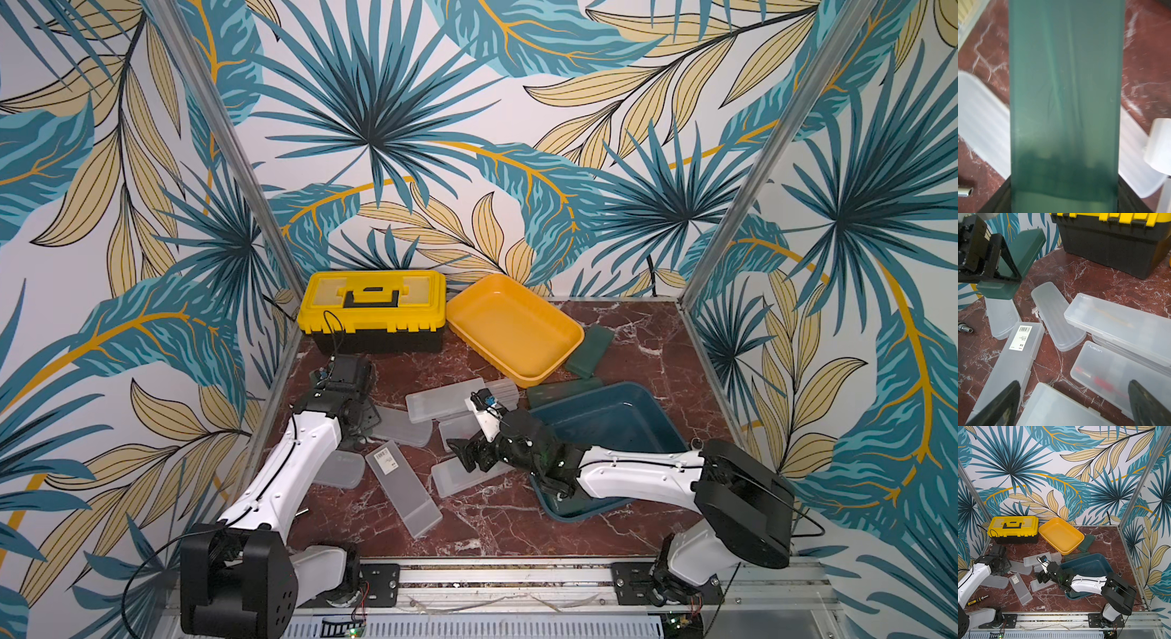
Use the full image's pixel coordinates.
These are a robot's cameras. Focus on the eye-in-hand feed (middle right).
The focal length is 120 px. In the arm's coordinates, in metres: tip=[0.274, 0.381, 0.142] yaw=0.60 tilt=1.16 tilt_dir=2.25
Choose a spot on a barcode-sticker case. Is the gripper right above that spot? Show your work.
Barcode-sticker case: at (1016, 361)
Spot straight below the gripper: (1087, 405)
Error right in the image: about -0.131 m
Error up in the image: about 0.065 m
Image right, in the arm's axes = (cos(yaw), sin(yaw)) = (cos(0.60), sin(0.60)) = (0.825, 0.565)
Image up, in the arm's axes = (-sin(yaw), cos(yaw)) = (-0.565, 0.825)
Move = error right * image right + error up * image up = -0.131 * (0.825, 0.565) + 0.065 * (-0.565, 0.825) = (-0.145, -0.020) m
Goal = tip + move = (0.274, 0.381) + (-0.145, -0.020) = (0.129, 0.361) m
Length of the move = sqrt((-0.145)^2 + (-0.020)^2) = 0.146 m
Lined up (within 0.02 m)? 0.146 >= 0.02, so no
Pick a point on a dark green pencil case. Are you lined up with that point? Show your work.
Dark green pencil case: at (1027, 250)
Spot straight below the gripper: (1087, 405)
Error right in the image: about -0.098 m
Error up in the image: about 0.244 m
Image right, in the arm's axes = (cos(yaw), sin(yaw)) = (cos(0.60), sin(0.60)) = (0.825, 0.565)
Image up, in the arm's axes = (-sin(yaw), cos(yaw)) = (-0.565, 0.825)
Move = error right * image right + error up * image up = -0.098 * (0.825, 0.565) + 0.244 * (-0.565, 0.825) = (-0.219, 0.146) m
Goal = tip + move = (0.274, 0.381) + (-0.219, 0.146) = (0.055, 0.527) m
Length of the move = sqrt((-0.219)^2 + 0.146^2) = 0.263 m
Lined up (within 0.02 m)? 0.263 >= 0.02, so no
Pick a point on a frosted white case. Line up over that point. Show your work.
Frosted white case: at (1001, 318)
Spot straight below the gripper: (1087, 405)
Error right in the image: about -0.214 m
Error up in the image: about 0.181 m
Image right, in the arm's axes = (cos(yaw), sin(yaw)) = (cos(0.60), sin(0.60)) = (0.825, 0.565)
Image up, in the arm's axes = (-sin(yaw), cos(yaw)) = (-0.565, 0.825)
Move = error right * image right + error up * image up = -0.214 * (0.825, 0.565) + 0.181 * (-0.565, 0.825) = (-0.279, 0.028) m
Goal = tip + move = (0.274, 0.381) + (-0.279, 0.028) = (-0.005, 0.409) m
Length of the move = sqrt((-0.279)^2 + 0.028^2) = 0.280 m
Lined up before the move (within 0.02 m)? 0.280 >= 0.02, so no
